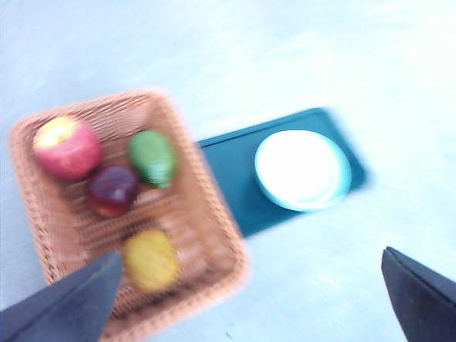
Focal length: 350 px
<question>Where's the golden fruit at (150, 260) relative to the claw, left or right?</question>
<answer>Left</answer>
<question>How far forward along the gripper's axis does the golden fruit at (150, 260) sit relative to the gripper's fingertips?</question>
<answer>22 centimetres</answer>
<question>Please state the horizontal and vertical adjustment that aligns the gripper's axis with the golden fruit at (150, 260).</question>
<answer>Left: 11 centimetres, down: 15 centimetres</answer>
